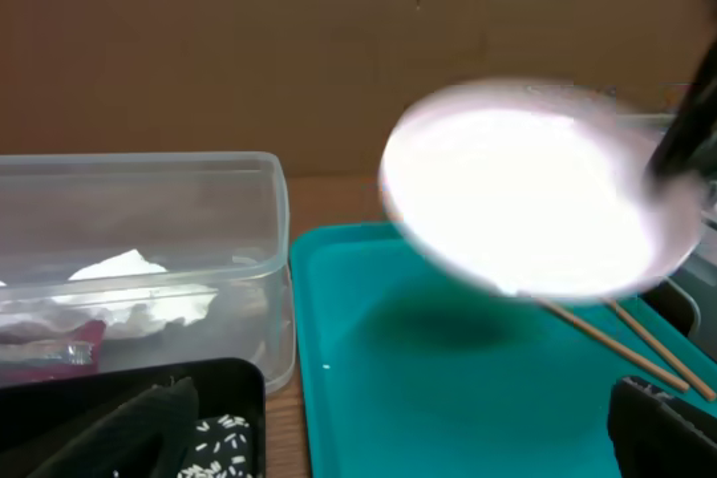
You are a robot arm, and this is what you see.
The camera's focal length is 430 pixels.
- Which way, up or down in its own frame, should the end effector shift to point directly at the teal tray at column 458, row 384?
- Down
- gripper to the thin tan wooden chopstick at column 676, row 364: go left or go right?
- Right
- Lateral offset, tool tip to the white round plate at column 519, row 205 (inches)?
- 3 inches to the right
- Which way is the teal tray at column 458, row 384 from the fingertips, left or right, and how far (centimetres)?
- 4 centimetres to the right
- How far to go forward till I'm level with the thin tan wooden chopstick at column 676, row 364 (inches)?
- Around 8 inches
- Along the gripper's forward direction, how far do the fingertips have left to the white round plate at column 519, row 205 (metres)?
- Around 0.18 metres
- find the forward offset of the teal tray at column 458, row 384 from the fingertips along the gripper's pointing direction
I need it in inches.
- Around 6 inches
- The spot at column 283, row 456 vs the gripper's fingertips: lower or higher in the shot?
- Lower
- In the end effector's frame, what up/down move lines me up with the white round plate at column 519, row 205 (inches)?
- 1 inch down
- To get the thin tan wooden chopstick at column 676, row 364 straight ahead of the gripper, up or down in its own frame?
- Down
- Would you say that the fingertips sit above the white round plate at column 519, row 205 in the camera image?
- No
